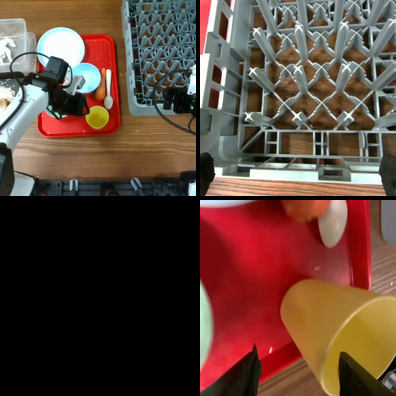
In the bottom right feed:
Along the direction of approach, how far does the red tray at pixel (x=261, y=281) lie ahead of the tips in metres? Number only.
0.073
Along the direction of approach, how far does the white spoon at pixel (x=332, y=224) lie ahead of the tips in metres? Number only.
0.099
What vertical jog, in the tool frame, puts the fingertips in line with the red tray at pixel (x=261, y=281) in metres? Number only. Count up as positive.
+0.018
If you want to line up with the white spoon at pixel (x=332, y=224), is it a left or a right move?
right
In the hand cam, gripper up or down to aim squarely at the white spoon at pixel (x=332, y=224)?
up
Say whether the arm needs to shift left or right to align with the red tray at pixel (x=261, y=281).
left
